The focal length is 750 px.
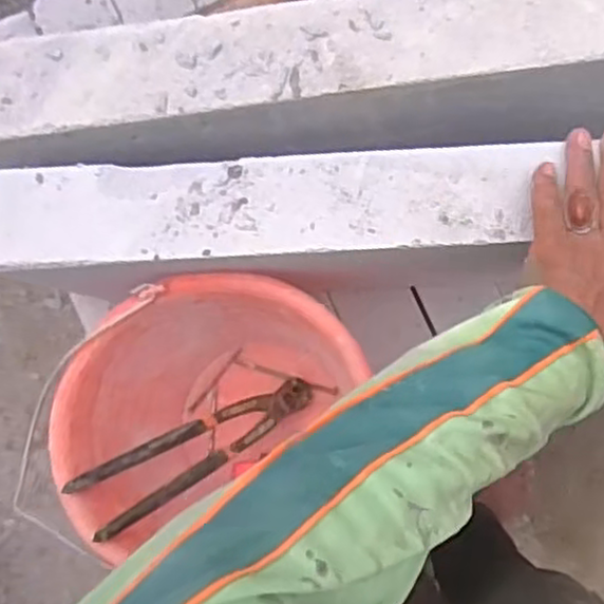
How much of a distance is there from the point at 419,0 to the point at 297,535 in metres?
0.408

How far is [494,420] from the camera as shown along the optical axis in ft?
1.220

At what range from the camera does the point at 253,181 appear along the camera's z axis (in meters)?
0.555

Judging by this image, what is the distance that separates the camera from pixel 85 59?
586mm

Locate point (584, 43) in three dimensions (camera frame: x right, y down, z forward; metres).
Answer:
(0.206, -0.187, 0.524)

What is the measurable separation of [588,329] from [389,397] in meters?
0.128

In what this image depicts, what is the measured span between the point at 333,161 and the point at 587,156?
0.179 metres

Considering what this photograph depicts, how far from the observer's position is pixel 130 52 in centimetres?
58.2

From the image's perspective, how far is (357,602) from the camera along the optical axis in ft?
1.079

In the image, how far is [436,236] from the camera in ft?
1.728

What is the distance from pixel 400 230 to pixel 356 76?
0.382 feet

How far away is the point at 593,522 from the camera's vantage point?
3.948 ft

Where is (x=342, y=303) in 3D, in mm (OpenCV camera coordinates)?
(45, 3, 743)

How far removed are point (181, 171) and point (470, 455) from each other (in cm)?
31.2

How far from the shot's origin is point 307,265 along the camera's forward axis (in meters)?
0.742

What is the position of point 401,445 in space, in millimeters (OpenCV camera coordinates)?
(48, 67, 344)

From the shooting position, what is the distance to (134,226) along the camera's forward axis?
0.570m
